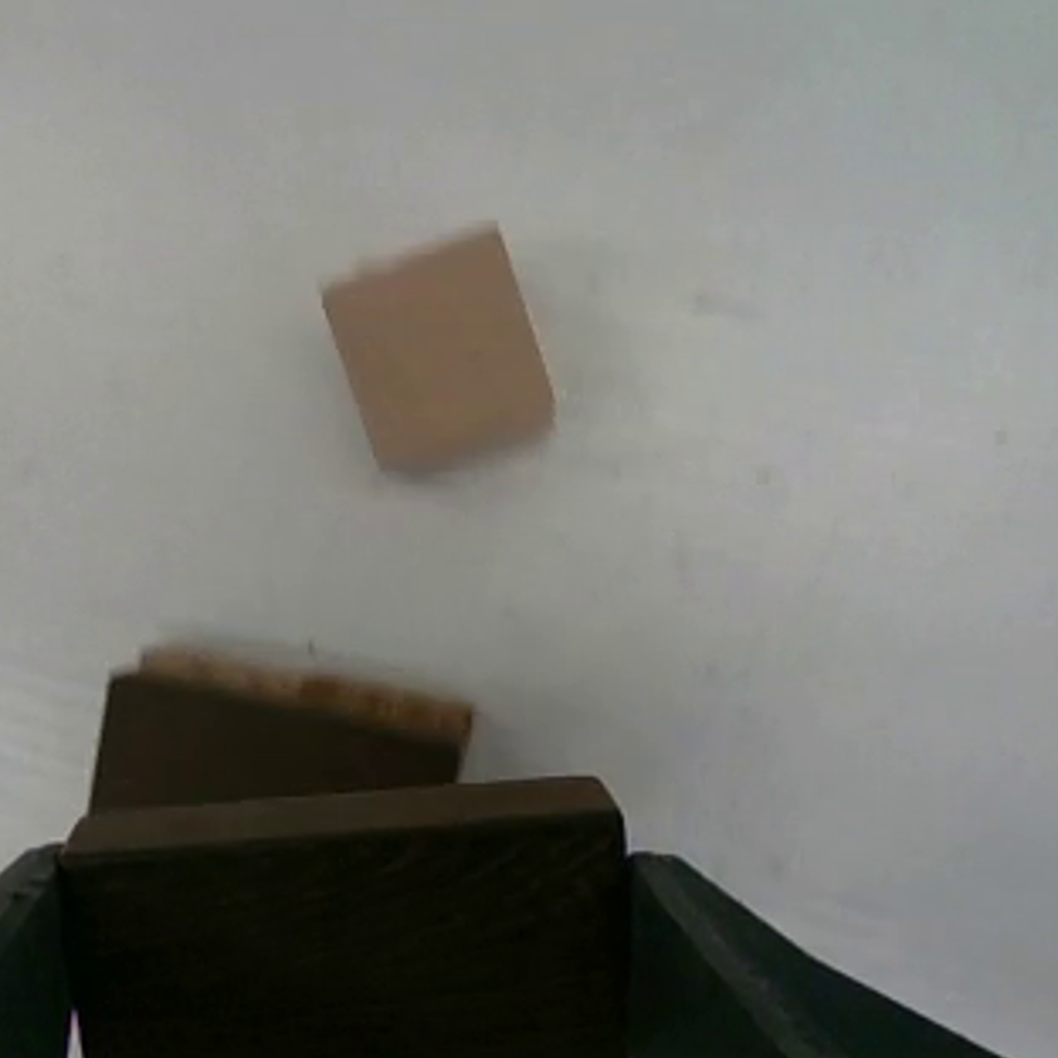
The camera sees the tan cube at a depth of 21 cm.
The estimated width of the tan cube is 3 cm.
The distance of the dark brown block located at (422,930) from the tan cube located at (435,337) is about 10 cm.
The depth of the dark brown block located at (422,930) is 14 cm.
